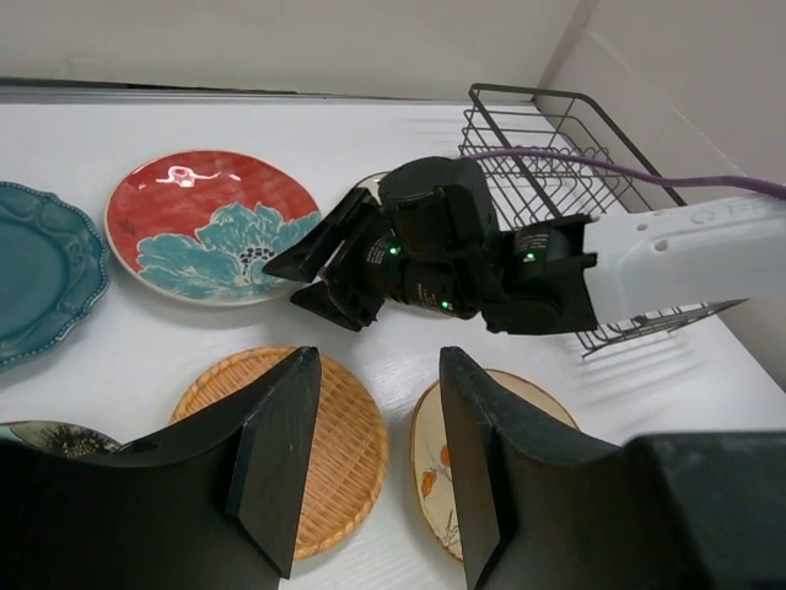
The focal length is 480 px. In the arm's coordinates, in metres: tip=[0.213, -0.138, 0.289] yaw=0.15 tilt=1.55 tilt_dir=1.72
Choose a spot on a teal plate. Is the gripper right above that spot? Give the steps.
Teal plate: pixel (53, 248)
Where the gripper would land: (273, 544)
Offset right in the image ≈ -0.238 m
Offset up in the image ≈ 0.233 m
Image right, in the arm's axes = (cos(yaw), sin(yaw)) = (cos(0.15), sin(0.15)) = (0.989, 0.149)
Image up, in the arm's axes = (-sin(yaw), cos(yaw)) = (-0.149, 0.989)
Move = offset right × image right + offset up × image up = -0.238 × (0.989, 0.149) + 0.233 × (-0.149, 0.989) = (-0.270, 0.195) m
New position = tip + move = (0.213, -0.138) + (-0.270, 0.195) = (-0.057, 0.057) m
Distance to move = √((-0.270)² + 0.195²) = 0.333 m
Lined up (within 0.02 m)? 0.333 ≥ 0.02, so no
